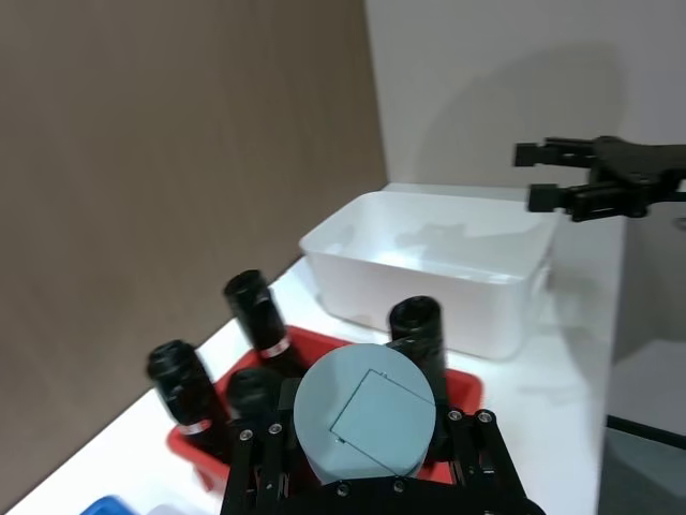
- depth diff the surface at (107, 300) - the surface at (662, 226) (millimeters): -318
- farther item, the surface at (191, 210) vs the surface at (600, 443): surface at (191, 210)
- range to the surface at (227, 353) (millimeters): 581
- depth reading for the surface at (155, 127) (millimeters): 505
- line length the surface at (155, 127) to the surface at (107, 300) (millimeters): 213
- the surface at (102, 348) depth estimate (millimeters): 483
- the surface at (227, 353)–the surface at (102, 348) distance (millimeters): 156
